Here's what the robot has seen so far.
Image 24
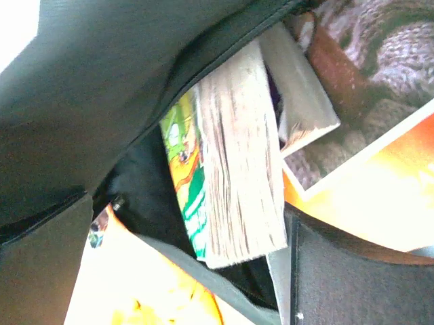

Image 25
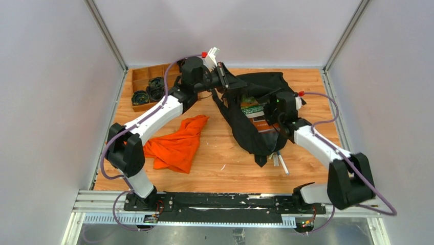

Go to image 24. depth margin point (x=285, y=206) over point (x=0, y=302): 47 mm
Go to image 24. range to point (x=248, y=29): 123 mm
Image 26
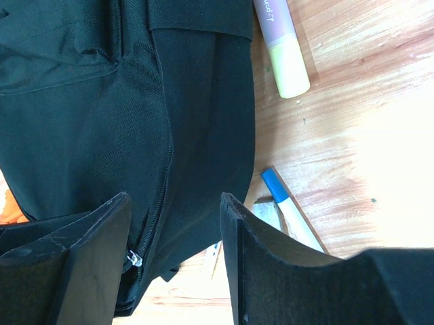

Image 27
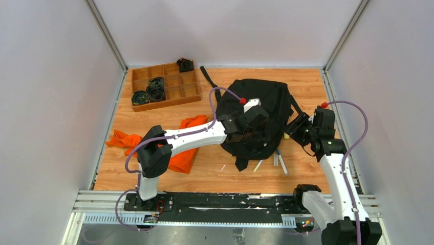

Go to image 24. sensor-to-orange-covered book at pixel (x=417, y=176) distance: 156 mm
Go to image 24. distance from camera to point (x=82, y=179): 127 mm
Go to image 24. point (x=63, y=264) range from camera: 109 mm
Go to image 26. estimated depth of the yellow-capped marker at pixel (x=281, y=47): 230 mm
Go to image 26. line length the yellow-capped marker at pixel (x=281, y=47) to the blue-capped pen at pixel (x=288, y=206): 133 mm
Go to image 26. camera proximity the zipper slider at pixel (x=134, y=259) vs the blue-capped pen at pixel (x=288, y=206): the zipper slider
